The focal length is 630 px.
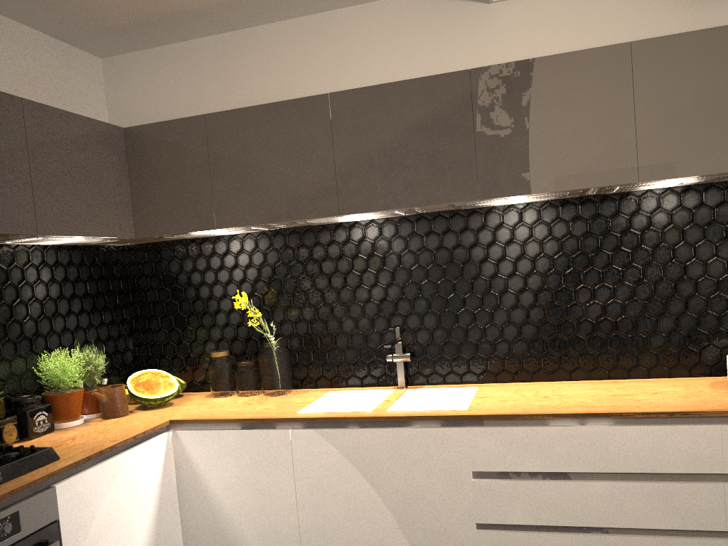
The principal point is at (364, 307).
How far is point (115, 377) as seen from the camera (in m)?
3.33

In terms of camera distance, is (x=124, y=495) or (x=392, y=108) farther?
(x=392, y=108)

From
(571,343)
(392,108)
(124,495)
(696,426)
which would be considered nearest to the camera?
(696,426)

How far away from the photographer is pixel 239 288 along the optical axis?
10.7 ft

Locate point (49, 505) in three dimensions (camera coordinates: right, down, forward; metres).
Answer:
(-1.04, 0.65, 2.09)

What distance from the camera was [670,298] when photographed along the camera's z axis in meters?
2.71

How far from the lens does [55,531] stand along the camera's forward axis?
2.10m

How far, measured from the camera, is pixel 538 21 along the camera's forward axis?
9.13ft

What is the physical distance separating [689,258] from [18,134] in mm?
2744

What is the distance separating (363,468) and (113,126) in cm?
192

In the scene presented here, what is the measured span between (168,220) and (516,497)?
1.96 m

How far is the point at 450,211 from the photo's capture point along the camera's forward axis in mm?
2941

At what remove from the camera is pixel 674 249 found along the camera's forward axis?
269 cm

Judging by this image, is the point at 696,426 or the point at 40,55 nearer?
the point at 696,426

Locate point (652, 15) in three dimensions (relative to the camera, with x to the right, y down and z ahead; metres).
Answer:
(1.22, -1.23, 2.66)

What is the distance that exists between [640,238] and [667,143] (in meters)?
0.49

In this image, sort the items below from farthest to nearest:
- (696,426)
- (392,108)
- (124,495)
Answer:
1. (392,108)
2. (124,495)
3. (696,426)

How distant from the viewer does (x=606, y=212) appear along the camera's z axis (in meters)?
2.75

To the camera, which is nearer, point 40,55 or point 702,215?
point 702,215

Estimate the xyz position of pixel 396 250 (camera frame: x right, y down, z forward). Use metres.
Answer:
(0.16, -0.27, 3.03)

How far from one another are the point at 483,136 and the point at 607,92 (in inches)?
19.2

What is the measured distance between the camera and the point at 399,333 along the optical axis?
9.83 feet

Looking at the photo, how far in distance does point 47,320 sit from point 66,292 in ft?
0.61
